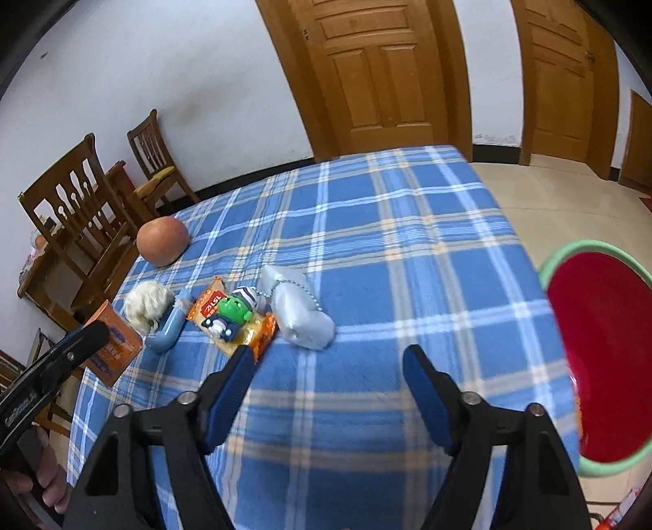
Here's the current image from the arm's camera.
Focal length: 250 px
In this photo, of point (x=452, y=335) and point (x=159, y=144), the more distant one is point (x=159, y=144).
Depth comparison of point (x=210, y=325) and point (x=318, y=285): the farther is point (x=318, y=285).
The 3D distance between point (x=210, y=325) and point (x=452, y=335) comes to 6 inches.
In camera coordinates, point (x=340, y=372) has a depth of 6 inches.
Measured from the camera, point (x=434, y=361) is 5 inches away.
